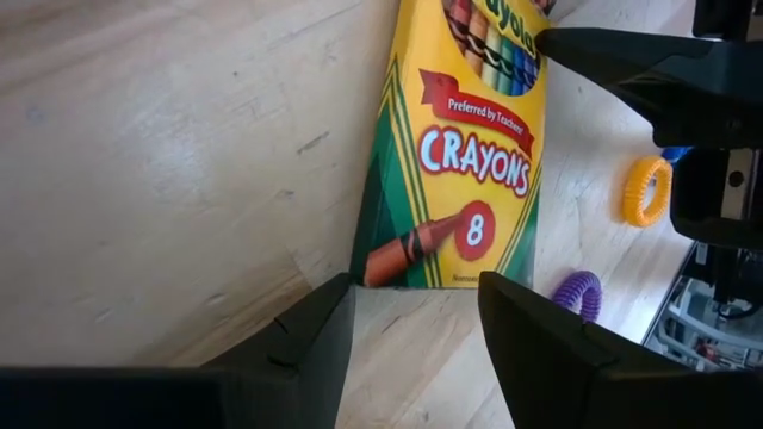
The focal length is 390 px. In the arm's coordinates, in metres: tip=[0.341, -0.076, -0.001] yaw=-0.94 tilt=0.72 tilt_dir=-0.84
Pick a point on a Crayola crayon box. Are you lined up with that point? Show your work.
Crayola crayon box: at (448, 209)
Where the gripper would land if it went straight down: (420, 285)
Gap right in the picture: about 0.010 m
Gap up in the picture: about 0.022 m
Picture right, in the arm's axes = (cos(yaw), sin(yaw)) = (cos(-0.94), sin(-0.94)) = (0.590, -0.808)
Picture up, in the arm's axes = (-sin(yaw), cos(yaw)) = (0.808, 0.590)
Move = gap right * picture right + gap up * picture up = 0.010 * (0.590, -0.808) + 0.022 * (0.808, 0.590) = (0.024, 0.005) m
New position = tip + move = (0.341, -0.076) + (0.024, 0.005) = (0.365, -0.071) m
Length of the move = sqrt(0.024^2 + 0.005^2) = 0.025 m
Lined up (within 0.02 m)? 0.025 >= 0.02, so no
